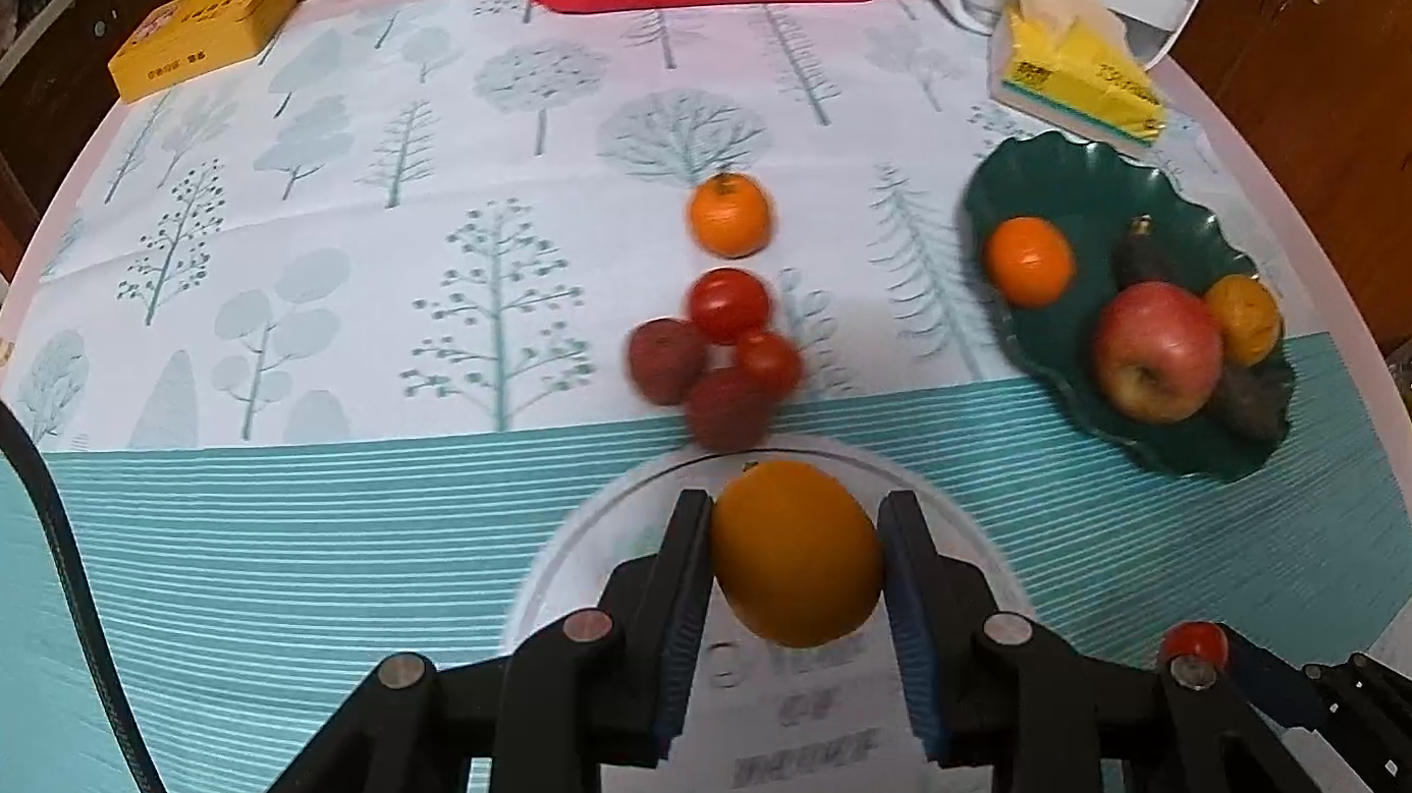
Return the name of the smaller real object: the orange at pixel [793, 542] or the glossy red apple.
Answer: the orange
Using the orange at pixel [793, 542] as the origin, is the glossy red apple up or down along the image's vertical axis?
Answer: up
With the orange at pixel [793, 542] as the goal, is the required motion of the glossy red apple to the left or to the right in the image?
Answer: left
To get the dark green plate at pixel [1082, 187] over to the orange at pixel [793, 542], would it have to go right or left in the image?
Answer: left
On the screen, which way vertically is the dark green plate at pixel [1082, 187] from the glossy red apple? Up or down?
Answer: up
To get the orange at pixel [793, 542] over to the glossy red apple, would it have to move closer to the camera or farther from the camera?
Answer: farther
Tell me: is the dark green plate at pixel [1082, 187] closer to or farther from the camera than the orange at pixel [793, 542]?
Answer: farther
